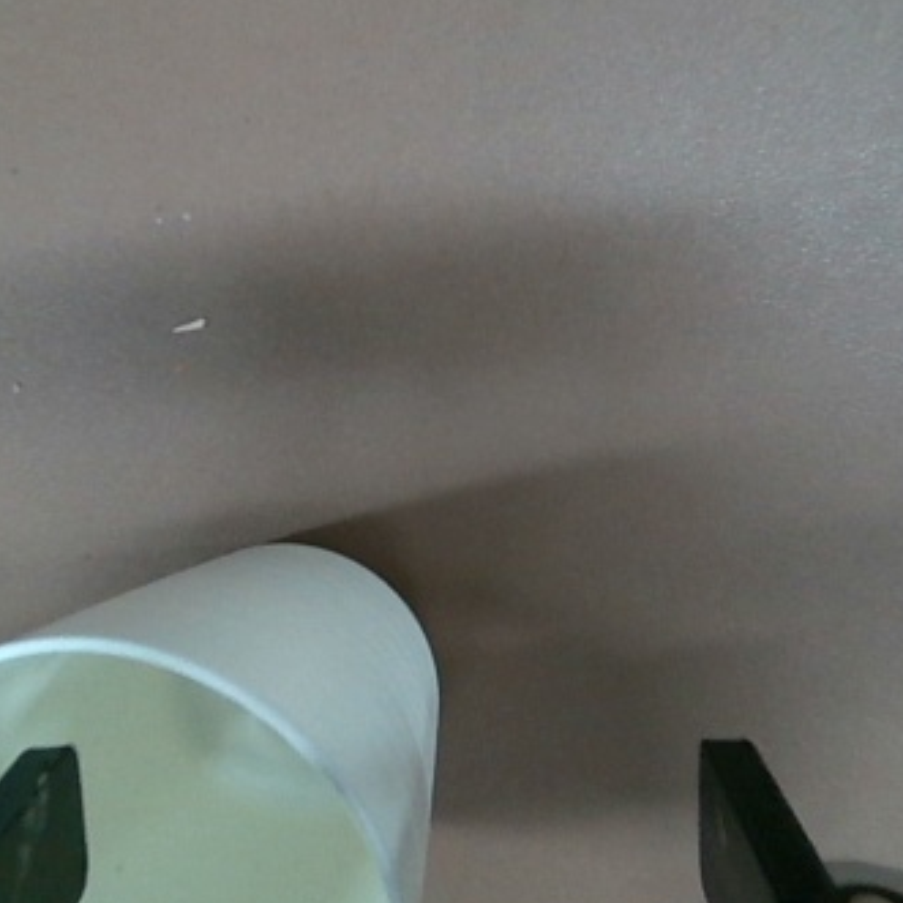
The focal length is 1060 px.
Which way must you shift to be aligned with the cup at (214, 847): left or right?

left

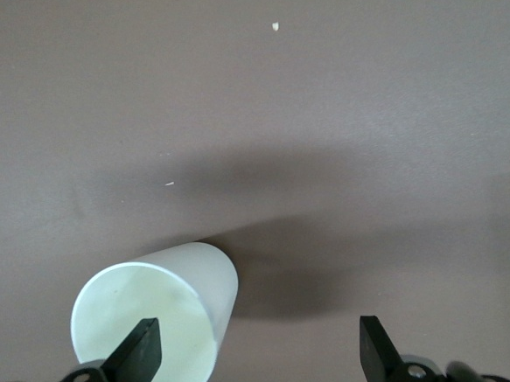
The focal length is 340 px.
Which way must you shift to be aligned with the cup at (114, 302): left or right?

left

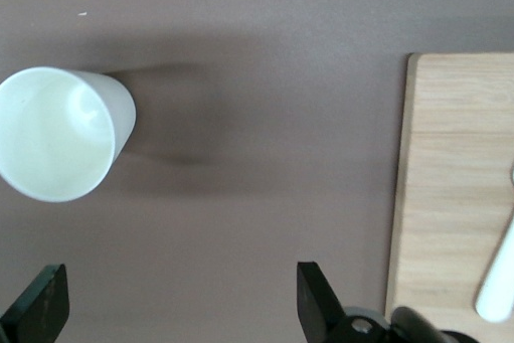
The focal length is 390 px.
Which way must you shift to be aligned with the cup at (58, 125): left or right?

left

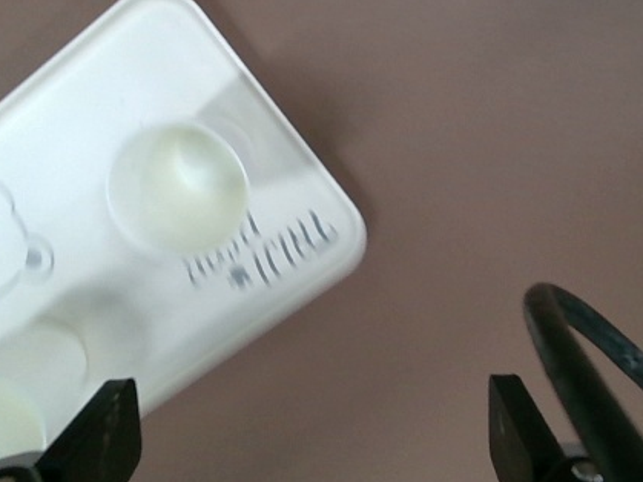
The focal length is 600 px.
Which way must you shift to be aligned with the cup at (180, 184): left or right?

left

